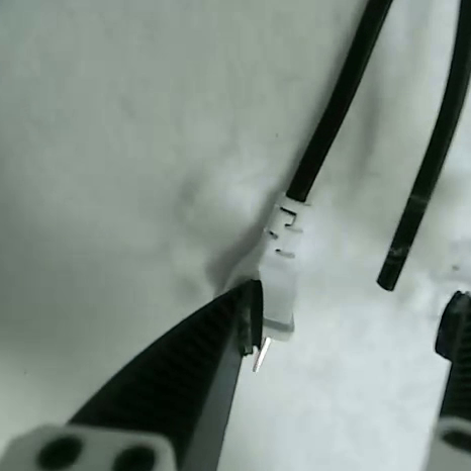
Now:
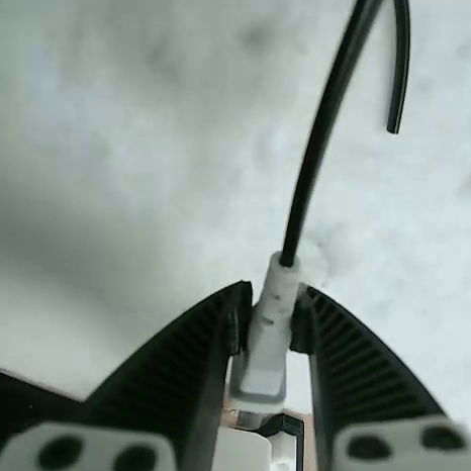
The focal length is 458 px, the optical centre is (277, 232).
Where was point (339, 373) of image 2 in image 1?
on the gripper
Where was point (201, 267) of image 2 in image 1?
[283, 416]
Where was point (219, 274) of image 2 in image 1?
[303, 425]
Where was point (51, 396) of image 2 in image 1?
out of view
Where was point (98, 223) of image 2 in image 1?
hidden
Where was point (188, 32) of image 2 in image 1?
[356, 176]
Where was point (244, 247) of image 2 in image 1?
[342, 401]
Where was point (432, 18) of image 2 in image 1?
out of view
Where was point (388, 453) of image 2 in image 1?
on the gripper
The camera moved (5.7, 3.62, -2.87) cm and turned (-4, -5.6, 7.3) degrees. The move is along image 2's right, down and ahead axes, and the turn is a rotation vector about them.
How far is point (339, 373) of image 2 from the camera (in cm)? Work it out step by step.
In image 1: it moves with the camera, so can't triangulate
Depth by eye ≈ 9.7 cm
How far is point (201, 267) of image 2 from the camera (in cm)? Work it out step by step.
In image 1: (283, 416)
Lens distortion: small
With the camera's turn undone = (283, 416) rotated by (4, 5.6, -7.3) degrees = (348, 376)
Shift in x = 348 - 201 = 147 px
Pixels from centre = 348 - 277 = 71 px
Depth = (focal length * move right - pixels from centre * move ahead) / shift = (458 * 5.7 - 71 * (-2.87)) / 147 = (2610.6 - (-203.77)) / 147 = 2814.37 / 147 = 19.1 cm
